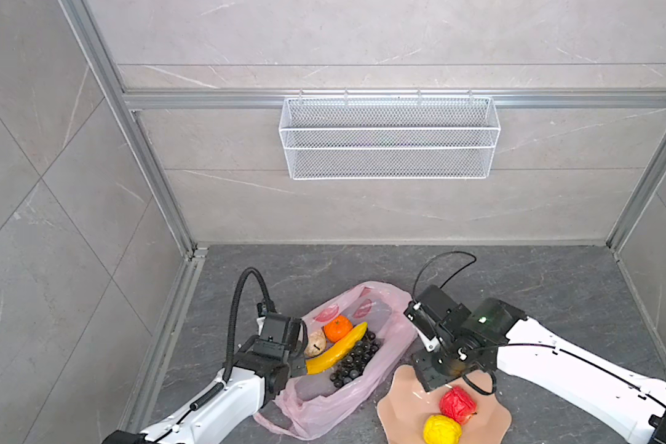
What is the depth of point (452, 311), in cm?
62.9
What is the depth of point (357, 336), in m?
0.988
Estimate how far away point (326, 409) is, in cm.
86.8
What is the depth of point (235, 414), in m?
0.570
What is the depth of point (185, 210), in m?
1.188
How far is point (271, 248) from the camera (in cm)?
122.8
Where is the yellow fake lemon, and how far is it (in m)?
(440, 430), 0.838 m
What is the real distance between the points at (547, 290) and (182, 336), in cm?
89.5
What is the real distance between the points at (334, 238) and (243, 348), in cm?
60.5
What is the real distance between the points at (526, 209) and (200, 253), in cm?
89.7
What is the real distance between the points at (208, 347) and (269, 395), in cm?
44.8
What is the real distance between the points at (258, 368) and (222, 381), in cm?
7.4
